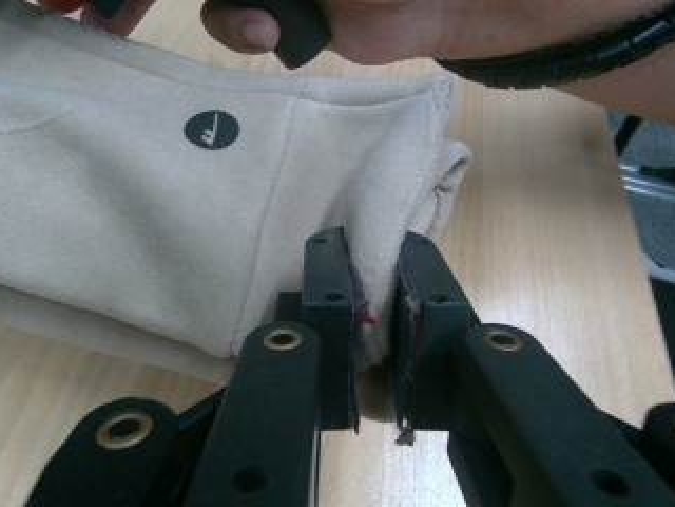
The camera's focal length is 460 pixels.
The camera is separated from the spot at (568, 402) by 0.059 m.
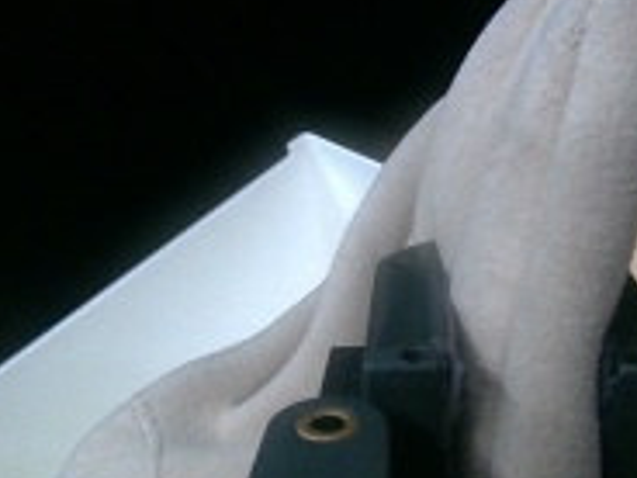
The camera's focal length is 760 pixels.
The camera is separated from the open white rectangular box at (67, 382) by 0.396 m.
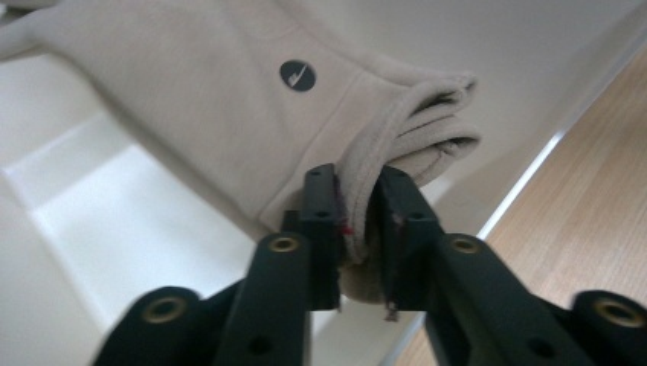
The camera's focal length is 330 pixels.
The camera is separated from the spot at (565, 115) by 0.246 m.
